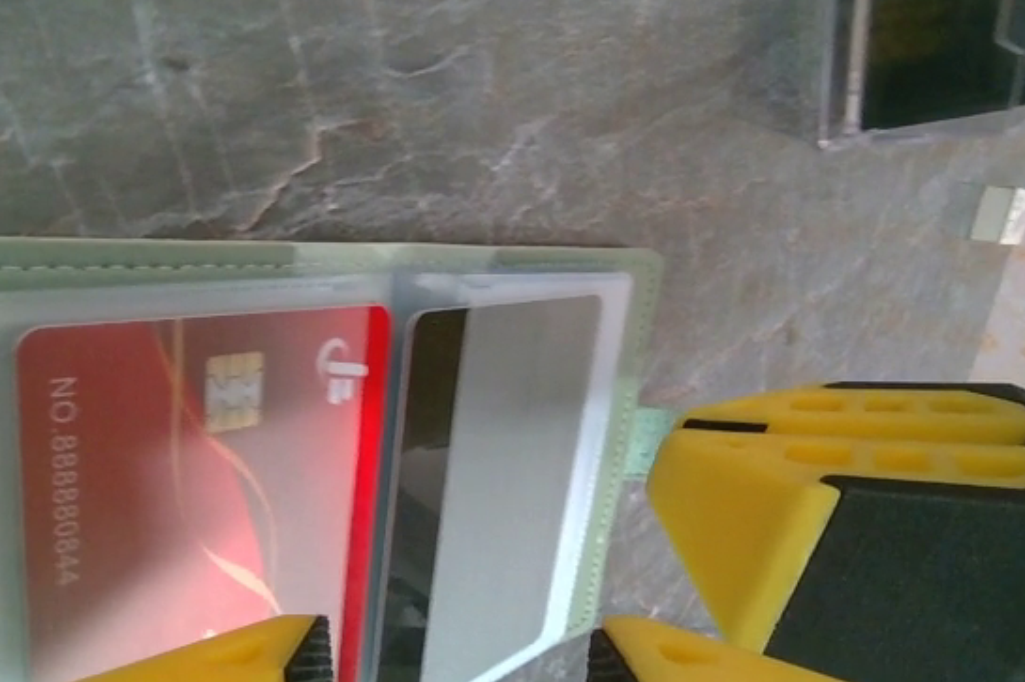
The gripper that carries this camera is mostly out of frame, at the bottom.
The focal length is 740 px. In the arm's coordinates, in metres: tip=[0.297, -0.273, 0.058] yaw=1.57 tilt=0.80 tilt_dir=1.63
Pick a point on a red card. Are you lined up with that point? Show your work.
Red card: at (179, 506)
Going straight down, the gripper lands at: (304, 539)
Gap right in the picture ≈ -0.018 m
Gap up in the picture ≈ 0.014 m
Picture right, in the arm's axes = (cos(yaw), sin(yaw)) = (cos(1.57), sin(1.57)) = (0.001, 1.000)
Picture up, in the arm's axes = (-sin(yaw), cos(yaw)) = (-1.000, 0.001)
Move = gap right × picture right + gap up × picture up = -0.018 × (0.001, 1.000) + 0.014 × (-1.000, 0.001) = (-0.014, -0.018) m
New position = tip + move = (0.297, -0.273) + (-0.014, -0.018) = (0.283, -0.291) m
Length of the move = √((-0.014)² + (-0.018)²) = 0.023 m
Lined up (within 0.02 m)? 0.023 ≥ 0.02, so no
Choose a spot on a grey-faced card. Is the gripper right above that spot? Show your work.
Grey-faced card: at (508, 478)
Going straight down, the gripper lands at: (304, 539)
Gap right in the picture ≈ 0.049 m
Gap up in the picture ≈ -0.011 m, after correcting for the viewing angle (in raw pixels, the point is above the landing spot)
Picture right, in the arm's axes = (cos(yaw), sin(yaw)) = (cos(1.57), sin(1.57)) = (0.001, 1.000)
Picture up, in the arm's axes = (-sin(yaw), cos(yaw)) = (-1.000, 0.001)
Move = gap right × picture right + gap up × picture up = 0.049 × (0.001, 1.000) + (-0.011) × (-1.000, 0.001) = (0.011, 0.049) m
New position = tip + move = (0.297, -0.273) + (0.011, 0.049) = (0.308, -0.224) m
Length of the move = √(0.011² + 0.049²) = 0.050 m
Lined up (within 0.02 m)? 0.050 ≥ 0.02, so no
